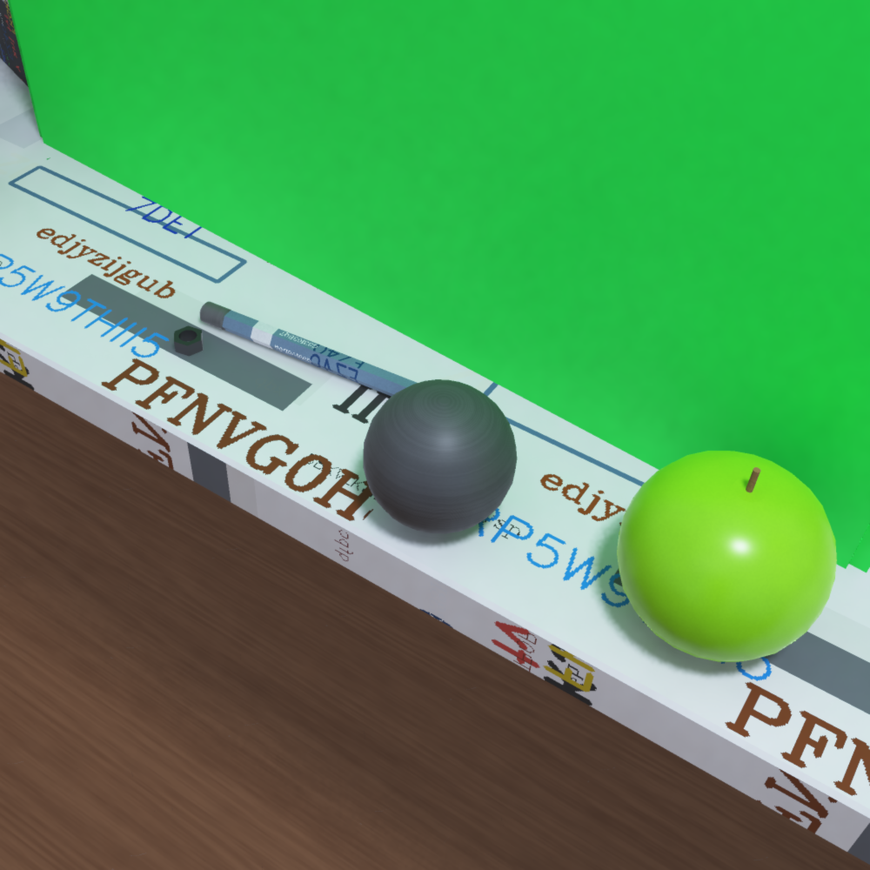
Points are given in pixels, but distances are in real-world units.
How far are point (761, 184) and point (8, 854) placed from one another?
935mm

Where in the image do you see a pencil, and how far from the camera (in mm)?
(303,349), 503 mm

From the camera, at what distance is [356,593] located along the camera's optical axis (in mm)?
1218

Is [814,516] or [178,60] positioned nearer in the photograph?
[814,516]

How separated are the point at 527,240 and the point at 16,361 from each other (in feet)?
0.843

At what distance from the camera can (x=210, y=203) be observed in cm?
56.5

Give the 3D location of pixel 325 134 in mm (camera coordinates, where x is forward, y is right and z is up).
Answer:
(482, -49, 135)

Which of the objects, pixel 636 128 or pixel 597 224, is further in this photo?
pixel 597 224

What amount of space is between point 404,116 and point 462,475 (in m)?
0.157

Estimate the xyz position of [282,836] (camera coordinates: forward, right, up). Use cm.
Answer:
(101.7, -14.5, -38.1)

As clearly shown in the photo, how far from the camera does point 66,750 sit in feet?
3.501

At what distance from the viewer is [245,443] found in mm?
471

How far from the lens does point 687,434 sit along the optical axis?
1.475ft

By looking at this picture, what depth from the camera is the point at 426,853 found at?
1.012 m

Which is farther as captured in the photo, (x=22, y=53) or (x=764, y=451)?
(x=22, y=53)

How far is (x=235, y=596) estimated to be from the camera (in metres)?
1.207

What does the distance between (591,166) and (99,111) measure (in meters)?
0.308

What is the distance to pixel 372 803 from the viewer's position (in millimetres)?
1044
